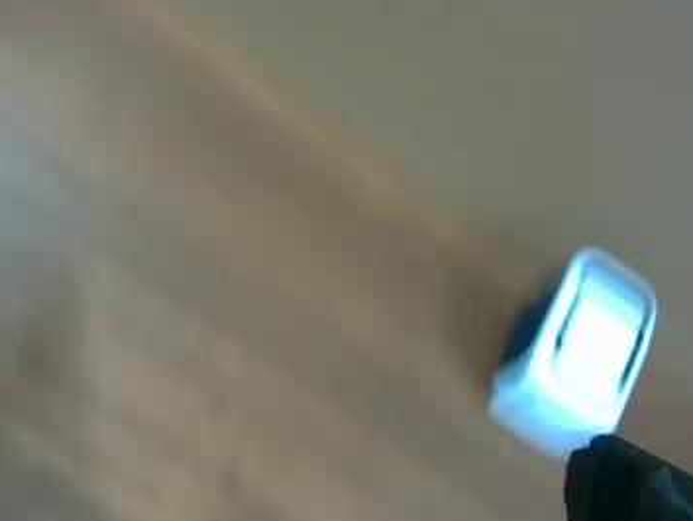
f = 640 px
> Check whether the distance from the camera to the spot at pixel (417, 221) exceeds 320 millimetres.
yes
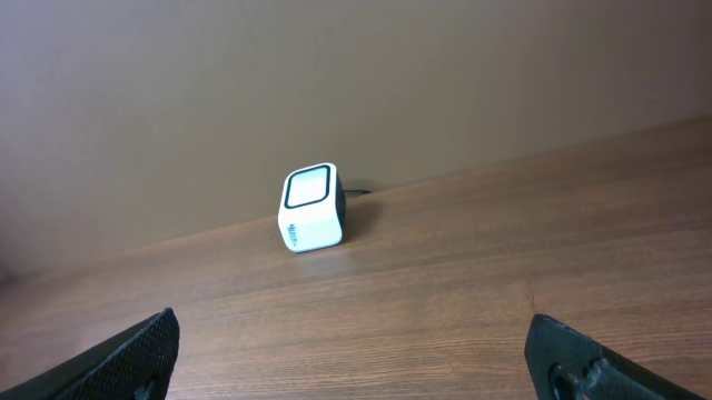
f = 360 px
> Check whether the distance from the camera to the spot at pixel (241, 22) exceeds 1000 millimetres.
no
